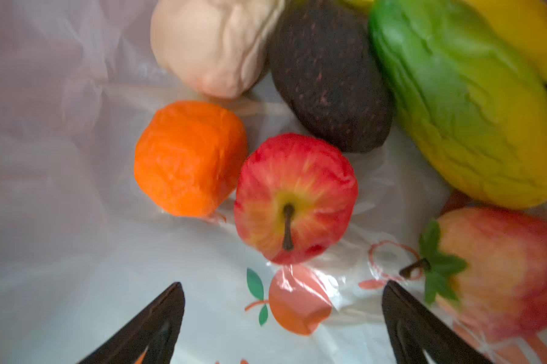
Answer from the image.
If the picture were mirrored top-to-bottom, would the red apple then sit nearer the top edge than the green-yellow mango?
Yes.
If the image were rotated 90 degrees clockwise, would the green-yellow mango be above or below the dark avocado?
Below.
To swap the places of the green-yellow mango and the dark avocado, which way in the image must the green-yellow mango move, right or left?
Left.
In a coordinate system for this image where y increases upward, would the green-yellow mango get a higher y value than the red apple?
Yes.
